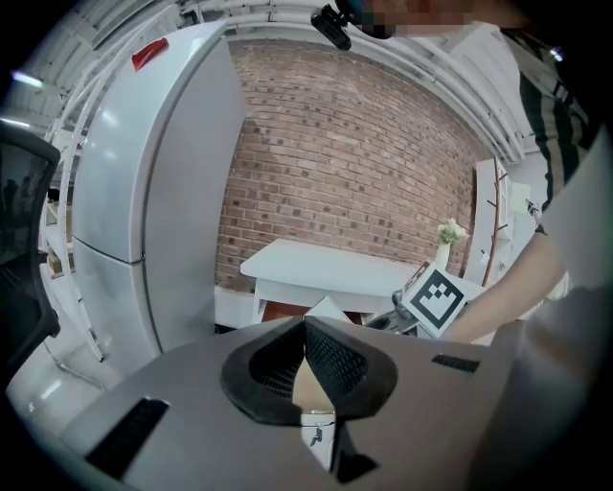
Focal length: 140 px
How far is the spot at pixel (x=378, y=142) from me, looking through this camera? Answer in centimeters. 82.0 cm.
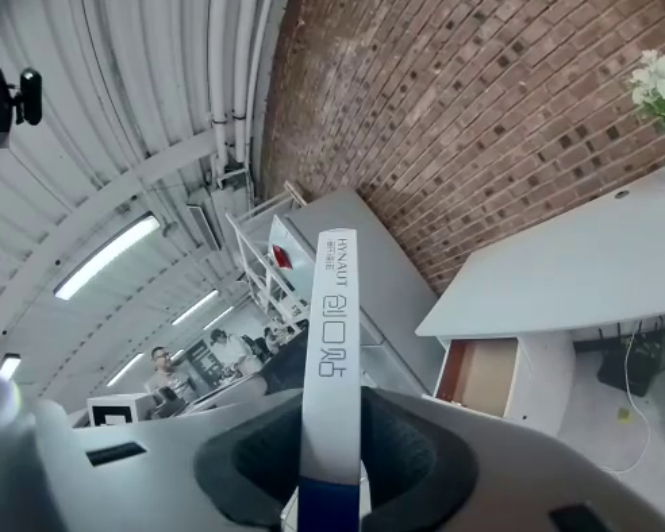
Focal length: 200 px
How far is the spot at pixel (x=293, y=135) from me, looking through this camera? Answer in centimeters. 150.7 cm.
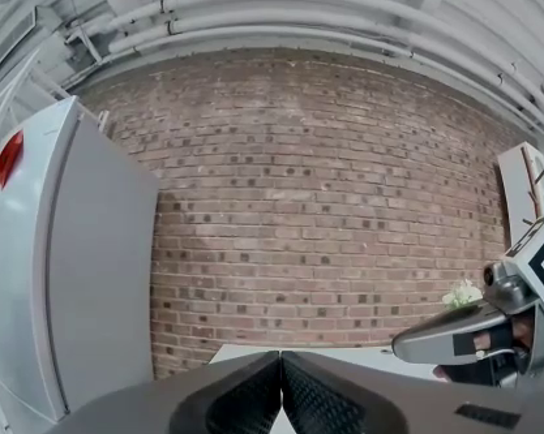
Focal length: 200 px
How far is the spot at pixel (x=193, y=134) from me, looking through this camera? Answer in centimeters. 104.9 cm.
